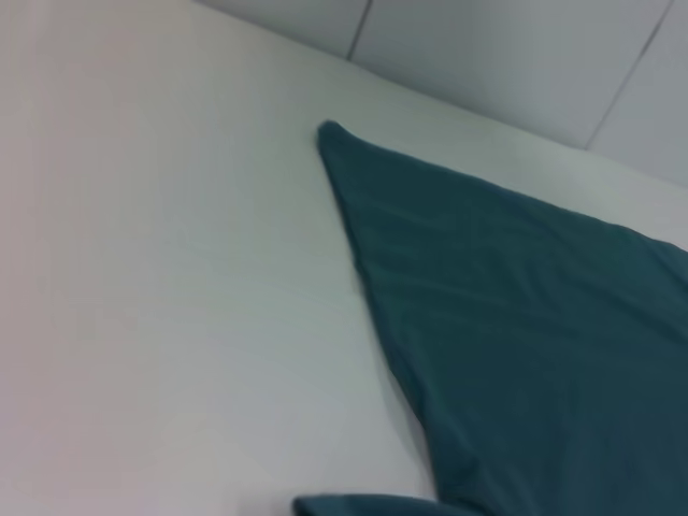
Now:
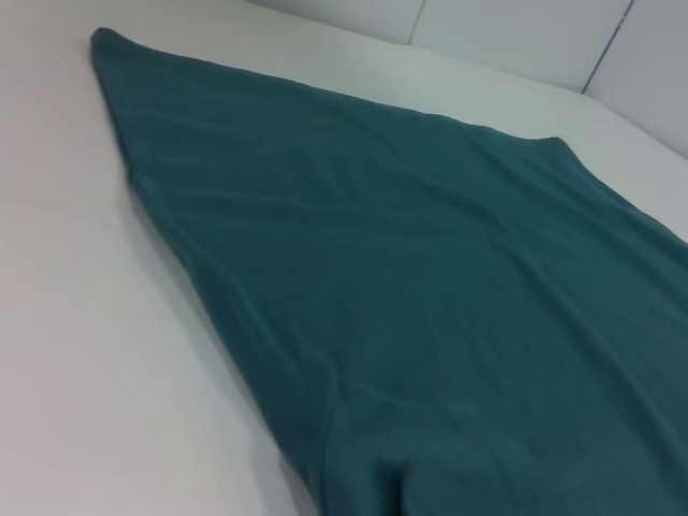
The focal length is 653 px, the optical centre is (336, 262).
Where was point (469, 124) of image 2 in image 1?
[652, 238]
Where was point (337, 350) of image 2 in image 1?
[544, 456]
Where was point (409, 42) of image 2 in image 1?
[586, 147]
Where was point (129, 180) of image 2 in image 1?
[356, 263]
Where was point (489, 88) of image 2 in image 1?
[669, 201]
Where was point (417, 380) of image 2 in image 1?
[620, 499]
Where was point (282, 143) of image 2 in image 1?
[478, 241]
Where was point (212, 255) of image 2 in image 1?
[429, 344]
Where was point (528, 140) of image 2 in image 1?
out of view
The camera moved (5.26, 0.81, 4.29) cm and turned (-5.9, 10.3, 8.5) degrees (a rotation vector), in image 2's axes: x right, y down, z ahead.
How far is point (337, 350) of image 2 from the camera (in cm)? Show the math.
In image 1: (544, 456)
Lens distortion: small
Corrected for the turn = (544, 456) rotated by (5.9, -10.3, -8.5) degrees = (437, 356)
Disparity in x = 437 - 337 = 100 px
Pixels from centre = 437 - 336 = 101 px
Depth = (focal length · move right - pixels from centre · move ahead) / disparity = (653 · 5.26 - 101 · 4.29) / 100 = (3434.78 - 433.29) / 100 = 3001.49 / 100 = 30.0 cm
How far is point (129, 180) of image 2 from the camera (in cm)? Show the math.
In image 1: (356, 263)
Lens distortion: small
Corrected for the turn = (356, 263) rotated by (5.9, -10.3, -8.5) degrees = (233, 201)
Disparity in x = 233 - 129 = 104 px
Pixels from centre = 233 - 336 = -103 px
Depth = (focal length · move right - pixels from centre · move ahead) / disparity = (653 · 5.26 - (-103) · 4.29) / 104 = (3434.78 - (-441.87)) / 104 = 3876.65 / 104 = 37.3 cm
